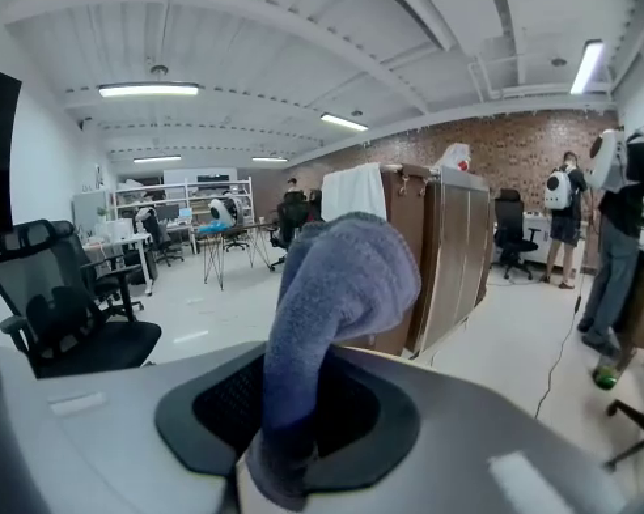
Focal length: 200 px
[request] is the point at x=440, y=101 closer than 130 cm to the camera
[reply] nope
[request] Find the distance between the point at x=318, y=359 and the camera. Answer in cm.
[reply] 7.5 cm
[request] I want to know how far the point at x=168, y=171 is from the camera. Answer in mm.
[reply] 4011 mm
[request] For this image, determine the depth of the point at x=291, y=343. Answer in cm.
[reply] 7.3 cm
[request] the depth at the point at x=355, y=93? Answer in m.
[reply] 2.761 m
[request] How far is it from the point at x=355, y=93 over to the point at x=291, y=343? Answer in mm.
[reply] 3929 mm
